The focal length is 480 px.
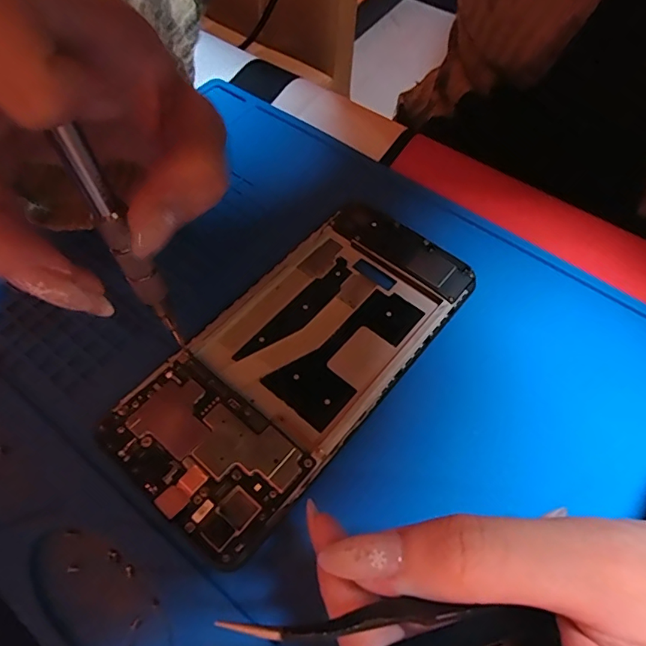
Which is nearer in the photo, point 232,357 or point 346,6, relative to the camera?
point 232,357

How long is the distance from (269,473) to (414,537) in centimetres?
6.7

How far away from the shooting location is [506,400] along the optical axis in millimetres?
191

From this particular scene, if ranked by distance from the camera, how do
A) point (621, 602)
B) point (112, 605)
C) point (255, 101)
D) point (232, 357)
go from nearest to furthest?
point (621, 602) → point (112, 605) → point (232, 357) → point (255, 101)

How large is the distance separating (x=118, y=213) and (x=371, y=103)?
5.834 ft

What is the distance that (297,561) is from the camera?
0.154m

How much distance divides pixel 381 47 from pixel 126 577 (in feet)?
6.260

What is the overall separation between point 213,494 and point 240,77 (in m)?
0.242

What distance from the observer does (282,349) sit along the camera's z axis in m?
0.189

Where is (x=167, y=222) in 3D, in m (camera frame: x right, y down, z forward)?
(-0.041, -0.026, 0.127)

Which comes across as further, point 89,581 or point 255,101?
point 255,101

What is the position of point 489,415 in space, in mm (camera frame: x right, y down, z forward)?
(64, 36, 186)

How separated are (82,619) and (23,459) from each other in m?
0.058

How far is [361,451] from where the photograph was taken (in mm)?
176

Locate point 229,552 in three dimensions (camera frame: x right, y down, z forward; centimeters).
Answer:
(-2.9, 7.2, 15.0)

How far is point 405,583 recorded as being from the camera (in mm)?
103

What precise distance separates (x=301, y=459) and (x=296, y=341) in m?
0.048

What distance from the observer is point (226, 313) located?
19.6 centimetres

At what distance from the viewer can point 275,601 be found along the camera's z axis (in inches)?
5.79

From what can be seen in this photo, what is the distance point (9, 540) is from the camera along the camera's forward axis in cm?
15.4

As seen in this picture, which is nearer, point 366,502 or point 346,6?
point 366,502

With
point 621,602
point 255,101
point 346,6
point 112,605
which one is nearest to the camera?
point 621,602

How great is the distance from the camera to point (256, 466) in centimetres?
16.3
